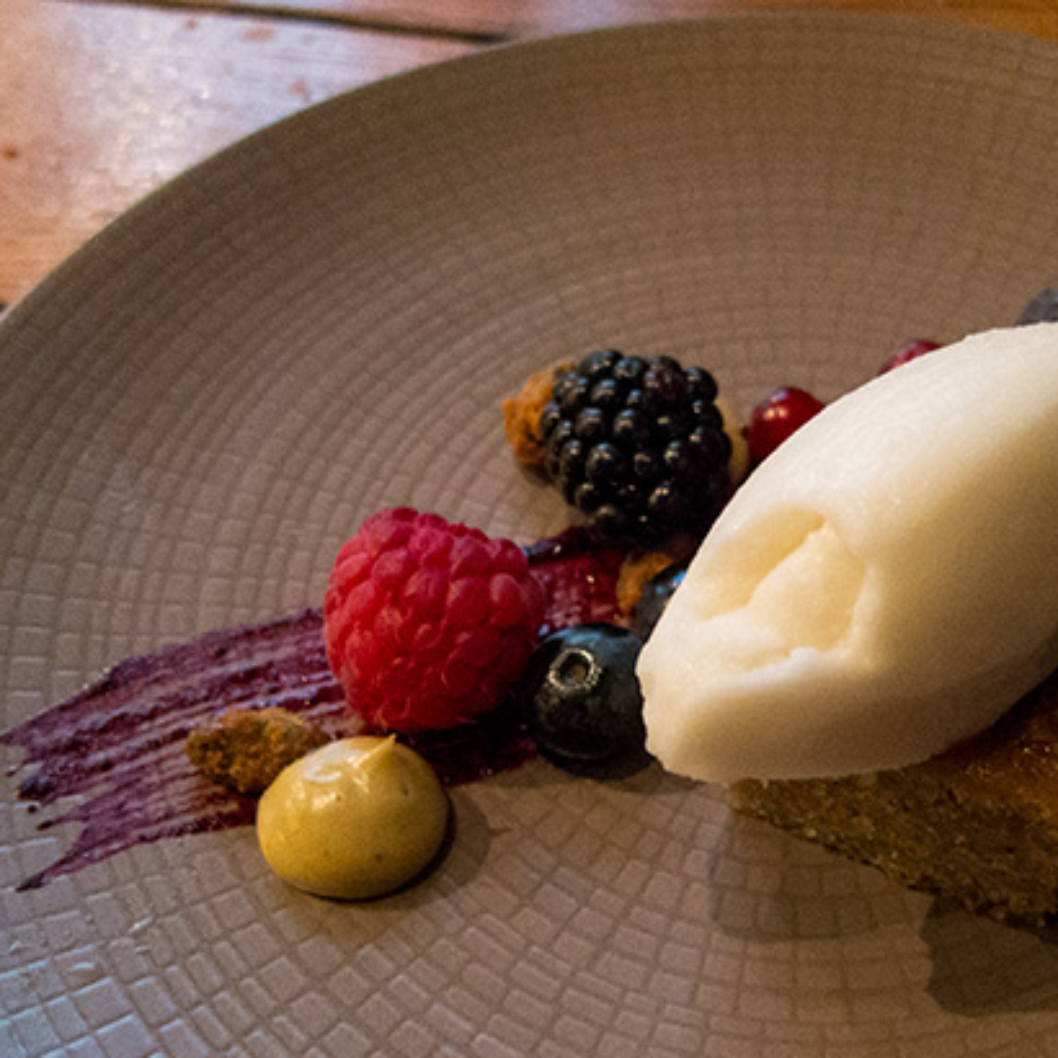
Of the white dessert garnish and the blueberry @ column 587, row 700, the one farther from the camera is the blueberry.
The real width of the blackberry @ column 638, row 445 is roughly 2.1 cm.
The real width of the blueberry @ column 587, row 700 is roughly 1.6 cm.
Width-wise, the red raspberry comes in at 2.2 cm.
In the real world, the longest dimension of the caramelized nut crumb @ column 251, row 747 is about 1.5 cm.
